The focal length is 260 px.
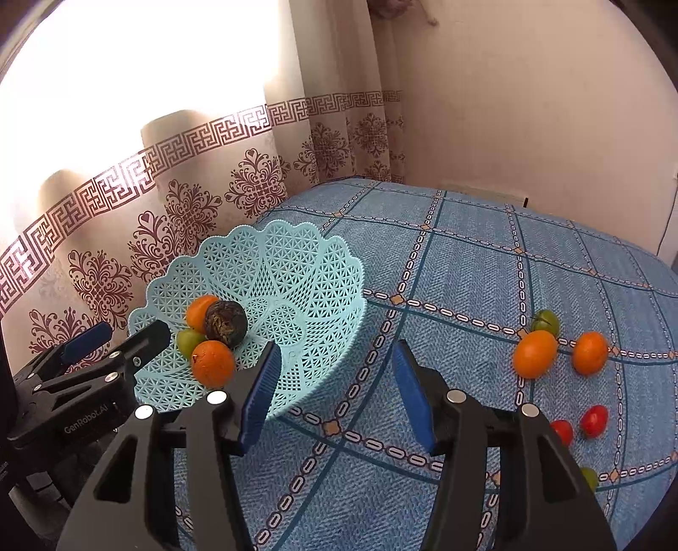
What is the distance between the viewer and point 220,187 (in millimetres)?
411

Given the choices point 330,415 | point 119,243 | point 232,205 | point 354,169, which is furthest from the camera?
point 354,169

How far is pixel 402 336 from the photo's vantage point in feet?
0.682

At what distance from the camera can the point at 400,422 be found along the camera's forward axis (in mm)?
156

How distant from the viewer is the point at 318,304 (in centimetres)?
23.3

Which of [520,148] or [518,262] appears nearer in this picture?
[518,262]

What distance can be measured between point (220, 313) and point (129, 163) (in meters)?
0.201

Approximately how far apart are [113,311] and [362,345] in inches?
14.37

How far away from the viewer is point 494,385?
16.3 cm

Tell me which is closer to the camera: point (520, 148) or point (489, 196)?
point (520, 148)

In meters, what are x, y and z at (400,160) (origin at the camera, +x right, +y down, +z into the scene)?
(0.283, -0.525, 1.043)

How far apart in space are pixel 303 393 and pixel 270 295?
0.481 ft

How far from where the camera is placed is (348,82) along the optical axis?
23.11 inches

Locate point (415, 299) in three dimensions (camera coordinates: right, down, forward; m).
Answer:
(0.073, 0.018, 0.234)

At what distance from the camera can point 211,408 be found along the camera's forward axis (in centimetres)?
6.7

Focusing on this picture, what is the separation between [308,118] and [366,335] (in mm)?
466

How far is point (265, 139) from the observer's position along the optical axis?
37.8 cm

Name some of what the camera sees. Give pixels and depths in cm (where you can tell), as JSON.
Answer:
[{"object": "green fruit", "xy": [545, 320], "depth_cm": 16.9}, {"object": "dark wrinkled fruit", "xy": [225, 324], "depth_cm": 20.3}, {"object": "light blue lattice basket", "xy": [305, 271], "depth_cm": 25.5}, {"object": "plain wall", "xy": [529, 98]}]
